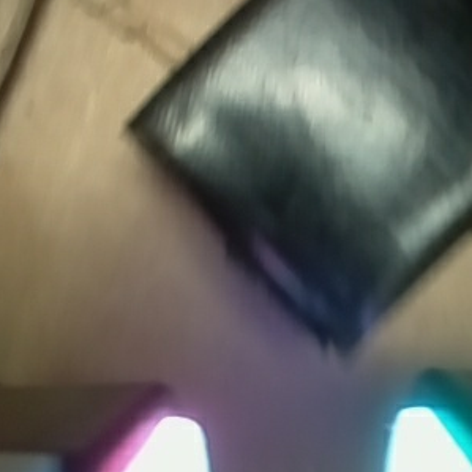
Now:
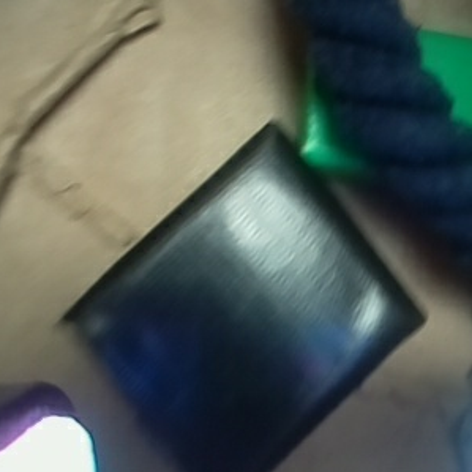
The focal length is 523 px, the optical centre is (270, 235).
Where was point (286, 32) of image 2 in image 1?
out of view
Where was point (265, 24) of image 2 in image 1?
out of view
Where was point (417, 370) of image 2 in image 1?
out of view
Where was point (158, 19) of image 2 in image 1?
out of view
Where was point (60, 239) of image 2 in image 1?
[112, 62]
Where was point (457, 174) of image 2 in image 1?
out of view
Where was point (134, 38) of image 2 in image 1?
out of view
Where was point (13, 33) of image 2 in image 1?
out of view
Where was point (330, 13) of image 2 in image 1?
out of view
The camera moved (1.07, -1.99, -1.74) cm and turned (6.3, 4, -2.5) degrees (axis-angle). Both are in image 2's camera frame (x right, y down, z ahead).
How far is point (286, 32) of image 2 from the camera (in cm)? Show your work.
Same point in image 1: out of view, so can't triangulate
Depth ~ 10.8 cm
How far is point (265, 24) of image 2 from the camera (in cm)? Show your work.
Same point in image 1: out of view, so can't triangulate
Depth ~ 10.7 cm
